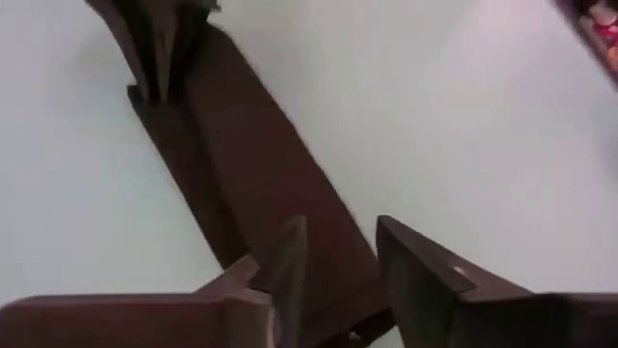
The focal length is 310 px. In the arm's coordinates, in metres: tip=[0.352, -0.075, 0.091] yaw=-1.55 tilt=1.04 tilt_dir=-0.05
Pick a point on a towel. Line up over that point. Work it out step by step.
Towel: pixel (261, 184)
Going straight down, the gripper lands at: (313, 303)
Offset right in the picture ≈ -0.036 m
Offset up in the picture ≈ 0.074 m
Picture right, in the arm's axes = (cos(yaw), sin(yaw)) = (cos(-1.55), sin(-1.55)) = (0.021, -1.000)
Picture up, in the arm's axes = (-sin(yaw), cos(yaw)) = (1.000, 0.021)
Move = offset right × picture right + offset up × picture up = -0.036 × (0.021, -1.000) + 0.074 × (1.000, 0.021) = (0.073, 0.038) m
New position = tip + move = (0.352, -0.075) + (0.073, 0.038) = (0.425, -0.037) m
Length of the move = √(0.073² + 0.038²) = 0.082 m
Lined up before the move (within 0.02 m)? 0.082 ≥ 0.02, so no
